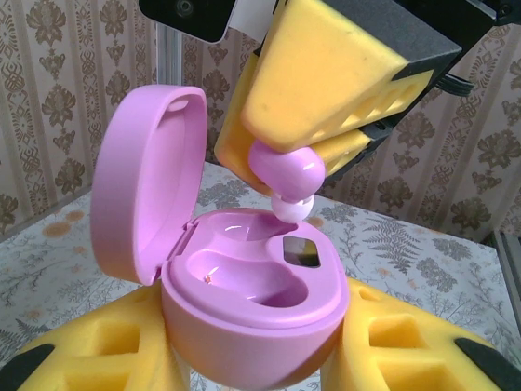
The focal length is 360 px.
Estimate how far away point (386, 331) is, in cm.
6.9
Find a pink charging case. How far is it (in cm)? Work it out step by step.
Pixel: (254, 316)
Opposite edges: (108, 128), (314, 371)
Size in pixels = sqrt((314 - 108)**2 + (371 - 128)**2) = 319 px
Real size ~ 5.8 cm
Distance from the camera = focal length * real size / size in pixels = 360 * 5.8 / 319 = 6.5 cm
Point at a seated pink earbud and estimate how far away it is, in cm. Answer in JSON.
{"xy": [293, 174], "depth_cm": 9.1}
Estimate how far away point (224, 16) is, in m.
0.161
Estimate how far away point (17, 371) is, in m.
0.055
